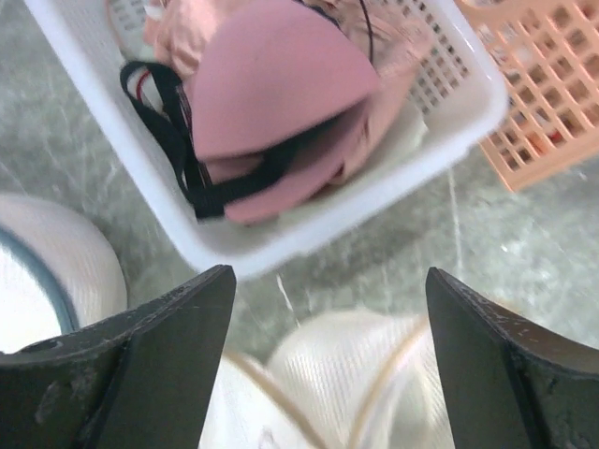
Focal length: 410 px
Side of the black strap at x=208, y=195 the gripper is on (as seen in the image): right
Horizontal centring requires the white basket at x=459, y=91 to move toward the left.
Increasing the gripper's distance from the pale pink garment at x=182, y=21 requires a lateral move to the right.
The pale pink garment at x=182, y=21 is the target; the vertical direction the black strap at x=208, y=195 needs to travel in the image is up.
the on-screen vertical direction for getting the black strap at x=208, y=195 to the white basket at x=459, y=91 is up
